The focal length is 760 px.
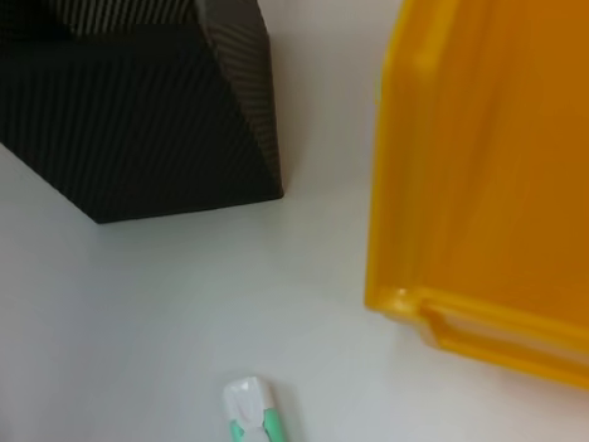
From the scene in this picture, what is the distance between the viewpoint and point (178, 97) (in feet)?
0.700

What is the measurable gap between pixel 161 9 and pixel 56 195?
8.1 cm

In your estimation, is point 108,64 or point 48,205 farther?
point 48,205

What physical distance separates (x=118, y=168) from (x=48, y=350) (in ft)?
0.244

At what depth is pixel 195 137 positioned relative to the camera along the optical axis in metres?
0.233

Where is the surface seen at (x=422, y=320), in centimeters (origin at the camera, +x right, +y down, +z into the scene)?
(3.2, 2.5, 18.8)

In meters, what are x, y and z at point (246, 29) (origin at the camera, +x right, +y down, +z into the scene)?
(-0.016, -0.062, 0.250)

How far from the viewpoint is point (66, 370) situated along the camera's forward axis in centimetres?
26.8

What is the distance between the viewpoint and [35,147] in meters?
0.231

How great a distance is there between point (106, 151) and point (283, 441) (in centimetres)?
10.6

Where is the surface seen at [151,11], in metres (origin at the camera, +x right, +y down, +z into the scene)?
(-0.051, -0.074, 0.276)

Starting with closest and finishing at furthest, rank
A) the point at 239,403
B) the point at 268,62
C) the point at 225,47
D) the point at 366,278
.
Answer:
the point at 366,278
the point at 225,47
the point at 239,403
the point at 268,62

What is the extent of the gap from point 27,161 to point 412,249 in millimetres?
127

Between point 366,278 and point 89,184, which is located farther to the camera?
point 89,184

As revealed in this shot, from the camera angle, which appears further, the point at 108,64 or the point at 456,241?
the point at 456,241

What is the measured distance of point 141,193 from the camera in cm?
26.4

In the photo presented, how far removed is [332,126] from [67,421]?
14.1 cm

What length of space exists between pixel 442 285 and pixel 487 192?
37 mm

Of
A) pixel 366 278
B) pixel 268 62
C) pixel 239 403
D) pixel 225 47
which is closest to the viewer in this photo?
pixel 366 278

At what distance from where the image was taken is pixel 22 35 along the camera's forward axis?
0.812 ft

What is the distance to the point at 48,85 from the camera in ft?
0.665

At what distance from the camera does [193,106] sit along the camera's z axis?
0.217m

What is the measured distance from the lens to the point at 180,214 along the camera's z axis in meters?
0.283
